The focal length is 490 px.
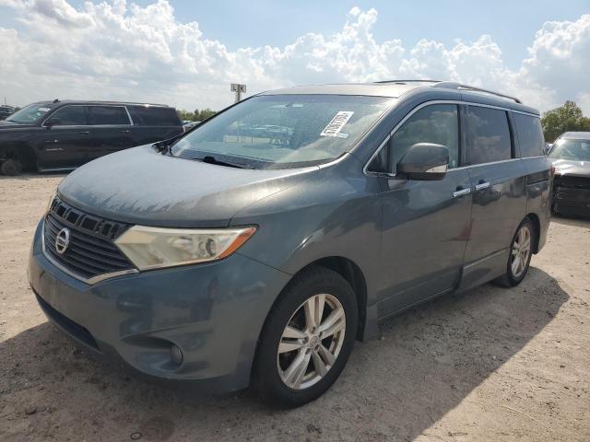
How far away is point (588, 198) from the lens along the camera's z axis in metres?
8.77

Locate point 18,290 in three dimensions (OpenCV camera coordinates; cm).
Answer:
(-224, 56, 396)

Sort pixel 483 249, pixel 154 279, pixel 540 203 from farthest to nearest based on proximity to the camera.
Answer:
pixel 540 203
pixel 483 249
pixel 154 279

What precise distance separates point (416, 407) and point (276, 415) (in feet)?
2.67

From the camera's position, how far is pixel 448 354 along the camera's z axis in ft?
11.4

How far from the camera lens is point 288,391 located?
2.55 m

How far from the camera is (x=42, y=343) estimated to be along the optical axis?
3141mm

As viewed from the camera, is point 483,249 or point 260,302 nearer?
point 260,302

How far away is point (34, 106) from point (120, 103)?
1.92m

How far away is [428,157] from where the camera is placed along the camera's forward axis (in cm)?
291

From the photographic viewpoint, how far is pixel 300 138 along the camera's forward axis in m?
3.08

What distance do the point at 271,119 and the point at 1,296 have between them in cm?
254

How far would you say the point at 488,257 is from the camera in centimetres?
417

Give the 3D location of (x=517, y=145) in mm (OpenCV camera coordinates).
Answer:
(2093, -715, 4586)

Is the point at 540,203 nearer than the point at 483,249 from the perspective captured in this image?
No

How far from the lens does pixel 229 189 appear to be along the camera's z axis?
2.41 meters

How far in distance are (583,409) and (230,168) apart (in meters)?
2.52

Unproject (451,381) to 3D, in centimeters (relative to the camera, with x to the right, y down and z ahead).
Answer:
(99, 102, 308)

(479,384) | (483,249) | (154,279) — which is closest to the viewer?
(154,279)

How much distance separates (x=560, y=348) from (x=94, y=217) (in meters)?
3.39

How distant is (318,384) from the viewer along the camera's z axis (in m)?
2.72

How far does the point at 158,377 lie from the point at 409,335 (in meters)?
2.11

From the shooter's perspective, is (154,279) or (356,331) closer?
(154,279)
